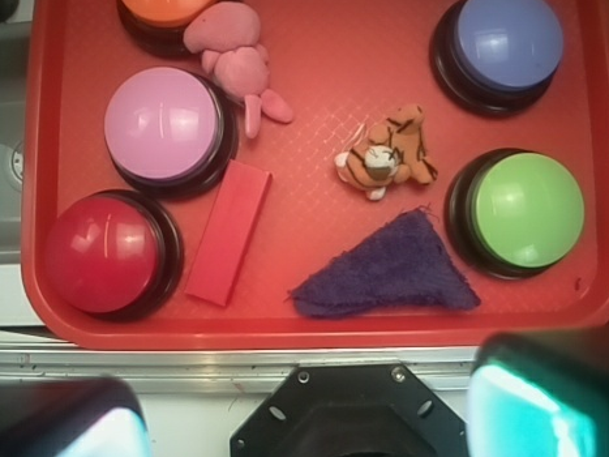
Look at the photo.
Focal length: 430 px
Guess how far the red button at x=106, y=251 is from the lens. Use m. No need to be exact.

I'd estimate 0.25 metres.

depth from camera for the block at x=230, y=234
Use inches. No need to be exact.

11 inches or so.

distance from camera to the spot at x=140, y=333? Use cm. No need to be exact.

Roughly 27 centimetres from the viewpoint.

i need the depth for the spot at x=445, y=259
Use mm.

274 millimetres.

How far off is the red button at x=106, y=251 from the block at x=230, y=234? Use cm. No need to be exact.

About 7 centimetres apart.

